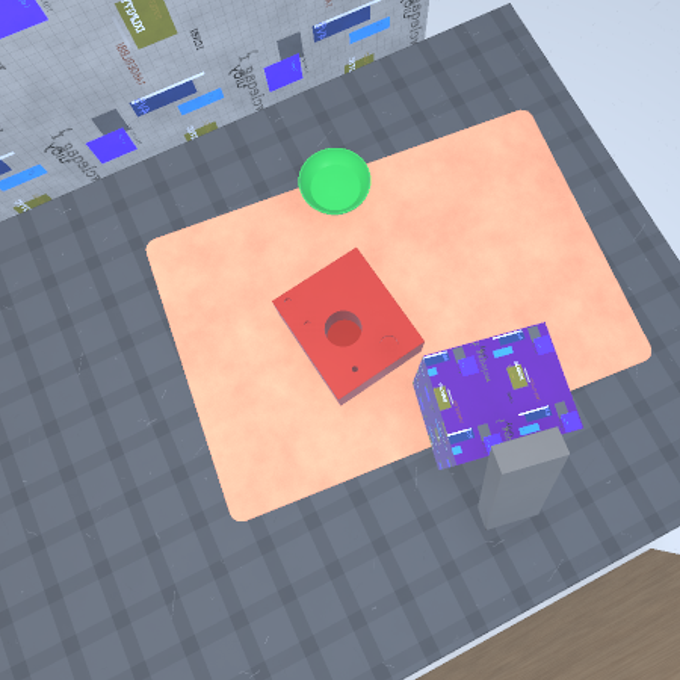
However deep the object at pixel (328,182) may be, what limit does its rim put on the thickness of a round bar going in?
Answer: Roughly 8 cm.
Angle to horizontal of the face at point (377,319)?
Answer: Roughly 0 deg.
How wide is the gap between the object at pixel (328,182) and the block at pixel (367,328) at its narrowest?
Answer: Roughly 5 cm.
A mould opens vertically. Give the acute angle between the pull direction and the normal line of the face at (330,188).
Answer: Roughly 0 deg.
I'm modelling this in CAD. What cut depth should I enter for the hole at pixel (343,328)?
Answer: Roughly 4 cm.
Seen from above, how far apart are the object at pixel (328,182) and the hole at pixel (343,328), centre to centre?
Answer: Roughly 18 cm.
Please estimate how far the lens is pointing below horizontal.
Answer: Roughly 77 deg.
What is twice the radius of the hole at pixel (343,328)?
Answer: Roughly 4 cm.
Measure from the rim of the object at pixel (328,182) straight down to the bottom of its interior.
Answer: Roughly 2 cm.
